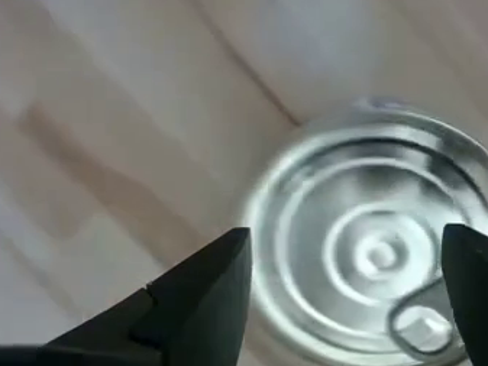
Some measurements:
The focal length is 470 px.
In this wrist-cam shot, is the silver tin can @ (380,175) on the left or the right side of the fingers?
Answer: Right
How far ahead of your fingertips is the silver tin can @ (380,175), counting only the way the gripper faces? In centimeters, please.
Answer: 5.7 cm
